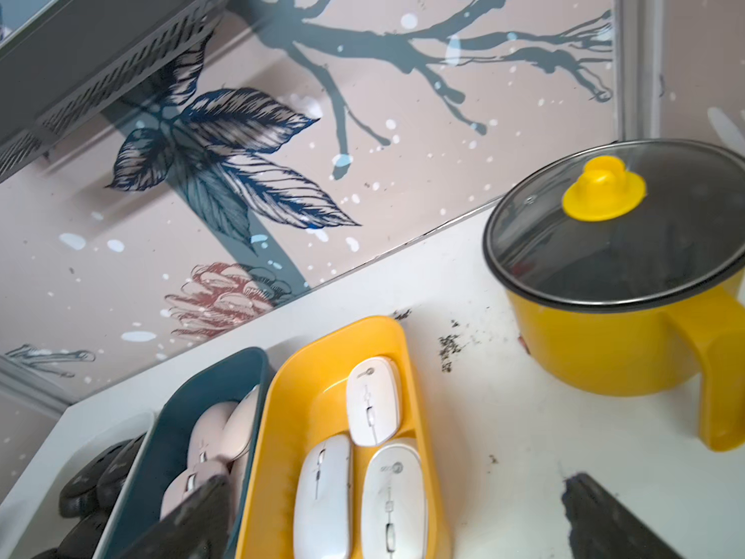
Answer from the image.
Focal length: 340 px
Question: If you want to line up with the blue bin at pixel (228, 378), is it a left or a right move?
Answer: Left

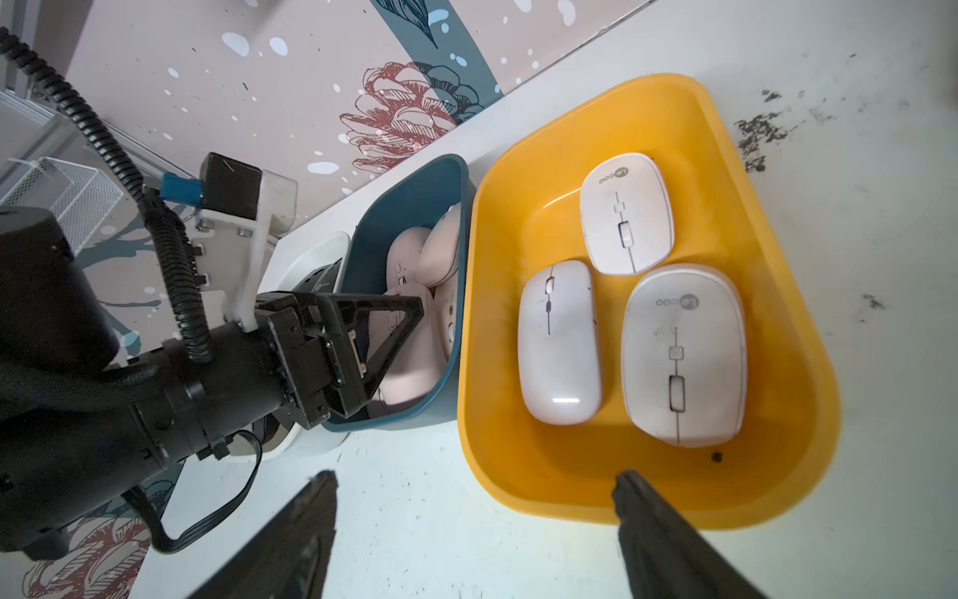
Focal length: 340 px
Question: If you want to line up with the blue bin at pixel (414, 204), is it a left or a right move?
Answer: Left

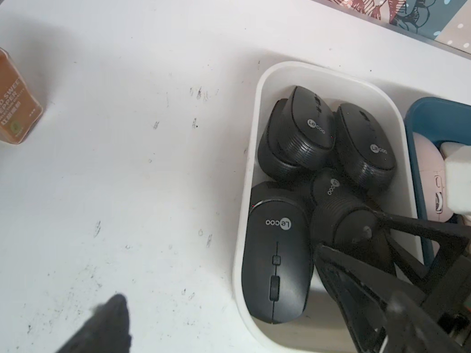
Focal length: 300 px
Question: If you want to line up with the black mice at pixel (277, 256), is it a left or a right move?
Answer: Right

